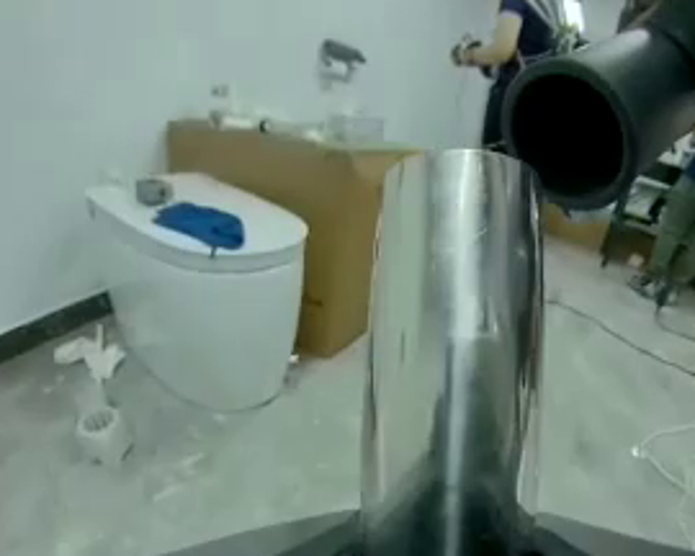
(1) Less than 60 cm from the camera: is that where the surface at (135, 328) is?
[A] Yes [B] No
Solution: B
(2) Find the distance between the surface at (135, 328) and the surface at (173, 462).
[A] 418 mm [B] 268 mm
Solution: A
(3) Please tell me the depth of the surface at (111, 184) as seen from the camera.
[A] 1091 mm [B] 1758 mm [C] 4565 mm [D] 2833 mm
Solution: A
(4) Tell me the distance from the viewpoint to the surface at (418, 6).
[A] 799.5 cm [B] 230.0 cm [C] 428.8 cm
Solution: B
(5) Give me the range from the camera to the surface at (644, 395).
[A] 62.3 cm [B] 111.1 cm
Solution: B
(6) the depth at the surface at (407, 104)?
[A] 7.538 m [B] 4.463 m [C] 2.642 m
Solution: C
